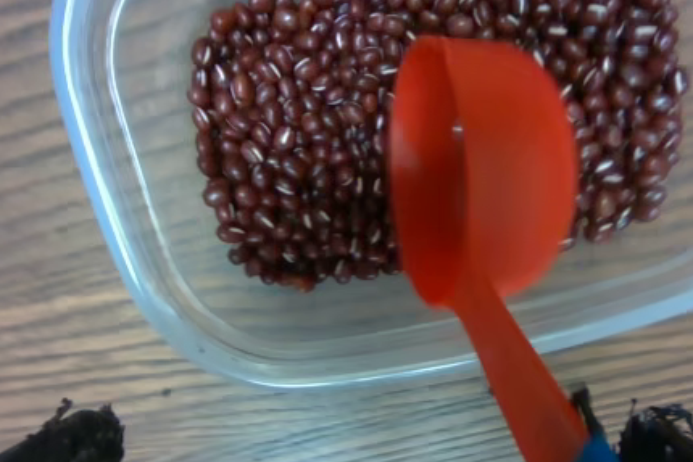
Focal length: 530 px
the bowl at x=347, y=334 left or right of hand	Left
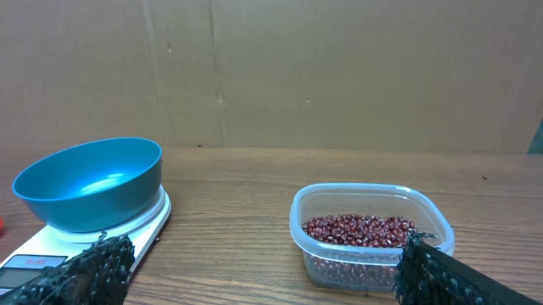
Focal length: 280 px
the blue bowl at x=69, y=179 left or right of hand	Left
